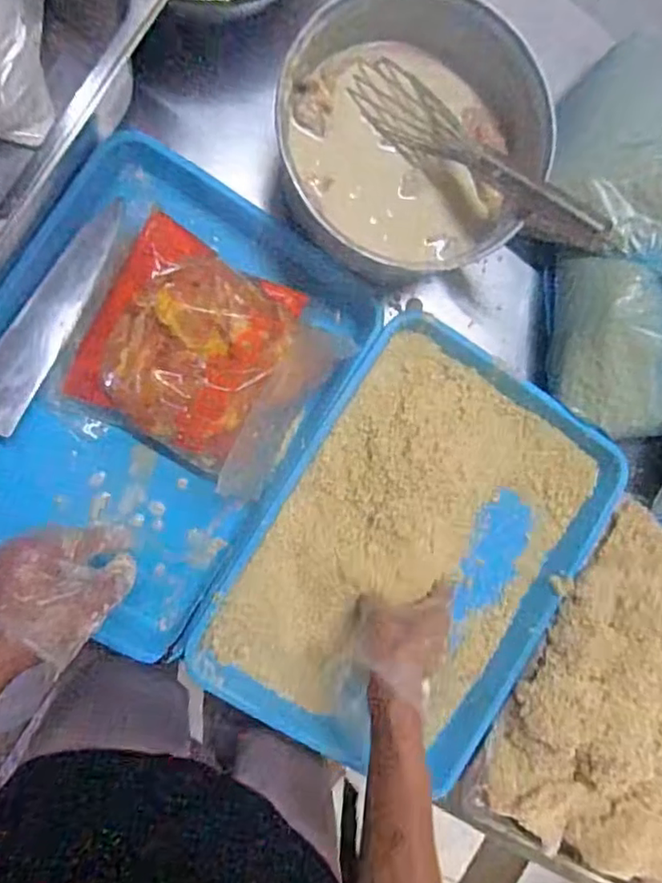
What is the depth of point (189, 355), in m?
0.538
